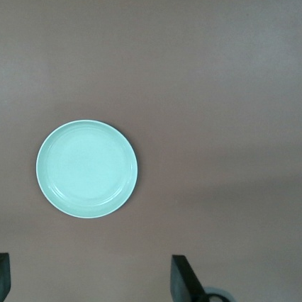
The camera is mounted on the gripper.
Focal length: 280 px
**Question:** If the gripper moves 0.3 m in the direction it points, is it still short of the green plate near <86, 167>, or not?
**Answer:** yes

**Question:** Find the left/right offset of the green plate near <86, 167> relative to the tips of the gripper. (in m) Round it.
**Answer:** 0.04 m left

